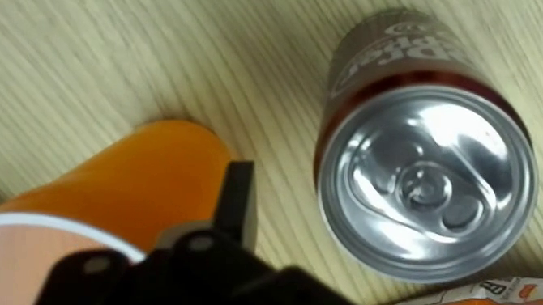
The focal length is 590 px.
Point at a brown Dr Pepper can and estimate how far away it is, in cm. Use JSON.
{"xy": [425, 163], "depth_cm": 14.4}
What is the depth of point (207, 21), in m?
0.24
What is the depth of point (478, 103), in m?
0.14
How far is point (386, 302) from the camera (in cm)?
28.1
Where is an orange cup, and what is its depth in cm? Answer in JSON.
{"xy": [141, 188], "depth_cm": 17.8}
